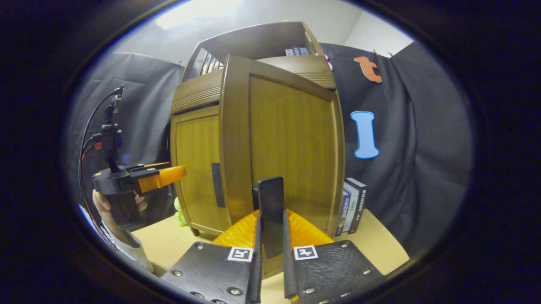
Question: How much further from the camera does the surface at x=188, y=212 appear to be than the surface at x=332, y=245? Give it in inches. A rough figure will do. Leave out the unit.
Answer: 14

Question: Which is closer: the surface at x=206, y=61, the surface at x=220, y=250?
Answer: surface at x=220, y=250

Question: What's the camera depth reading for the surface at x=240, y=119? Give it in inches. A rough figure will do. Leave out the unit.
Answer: 7

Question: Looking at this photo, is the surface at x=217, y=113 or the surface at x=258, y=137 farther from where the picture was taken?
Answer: surface at x=217, y=113

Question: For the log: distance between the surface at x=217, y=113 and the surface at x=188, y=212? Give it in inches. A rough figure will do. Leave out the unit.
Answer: 17

